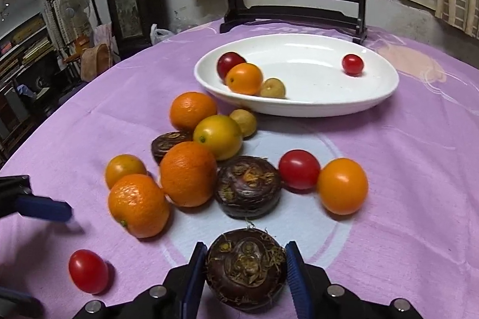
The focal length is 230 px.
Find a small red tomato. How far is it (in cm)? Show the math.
Location: (299, 168)
Endpoints: (293, 188), (304, 150)
Size in the image = √((304 - 293)² + (188 - 150)²) = 40 px
Actual size ≈ 2.8 cm
Depth = focal length · actual size / size in the image = 230 · 2.8 / 40 = 16.1 cm
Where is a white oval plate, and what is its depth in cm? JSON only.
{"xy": [305, 61], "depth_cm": 29.8}
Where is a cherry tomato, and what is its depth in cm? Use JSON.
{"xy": [353, 64], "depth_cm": 24.2}
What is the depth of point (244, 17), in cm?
49.6
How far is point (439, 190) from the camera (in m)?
0.14
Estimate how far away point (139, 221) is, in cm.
12.7
